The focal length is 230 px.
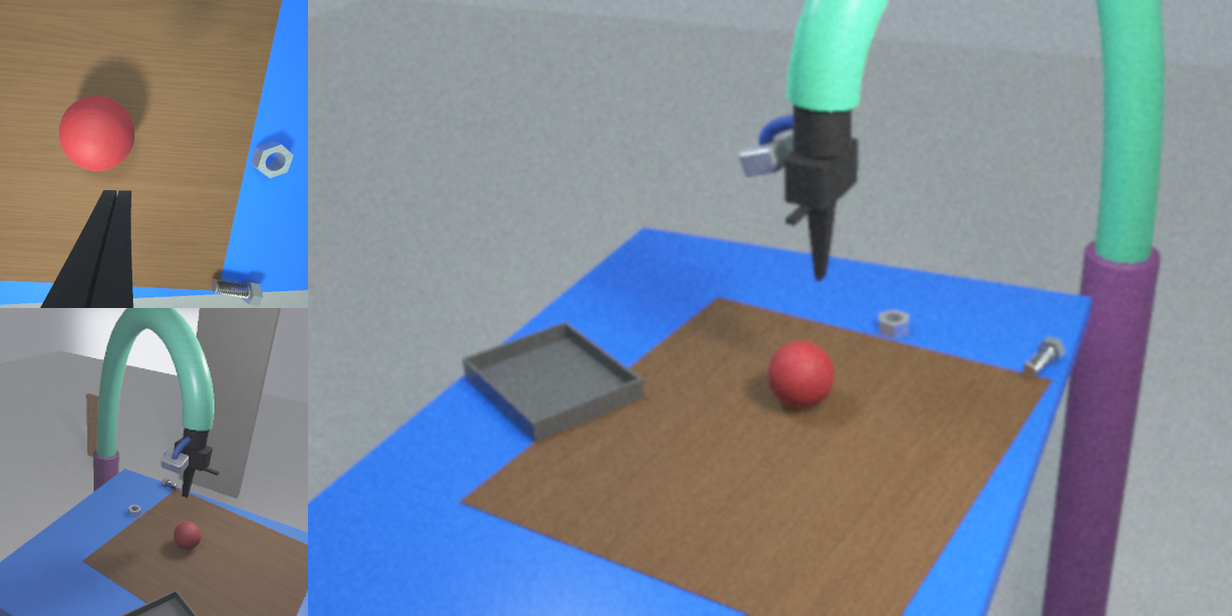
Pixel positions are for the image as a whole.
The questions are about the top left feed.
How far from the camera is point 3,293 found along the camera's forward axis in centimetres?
28.4

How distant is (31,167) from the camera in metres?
0.24

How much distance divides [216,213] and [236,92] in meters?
0.14

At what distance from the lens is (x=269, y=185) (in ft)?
0.88

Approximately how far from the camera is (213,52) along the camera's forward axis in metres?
0.22

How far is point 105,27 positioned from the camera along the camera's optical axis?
205 mm

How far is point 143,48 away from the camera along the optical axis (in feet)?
0.70

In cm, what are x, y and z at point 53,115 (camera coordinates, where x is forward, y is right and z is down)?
(22.3, -10.3, -4.0)

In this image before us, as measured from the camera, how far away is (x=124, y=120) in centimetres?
18.1

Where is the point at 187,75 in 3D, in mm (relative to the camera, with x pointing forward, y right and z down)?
(223, 32, -77)

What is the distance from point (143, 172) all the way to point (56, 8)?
178 mm

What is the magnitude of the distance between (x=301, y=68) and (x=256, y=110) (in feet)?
0.18

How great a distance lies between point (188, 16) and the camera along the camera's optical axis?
0.684 feet

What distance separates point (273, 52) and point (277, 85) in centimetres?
3.2
